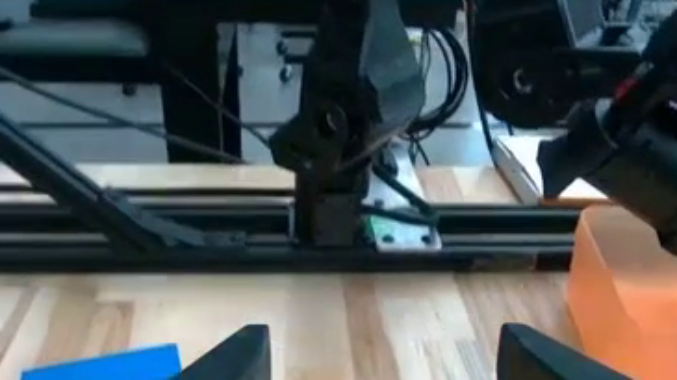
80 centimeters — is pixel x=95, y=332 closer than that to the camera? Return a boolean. true
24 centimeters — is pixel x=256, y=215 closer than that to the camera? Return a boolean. false
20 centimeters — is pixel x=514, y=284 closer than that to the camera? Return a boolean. false
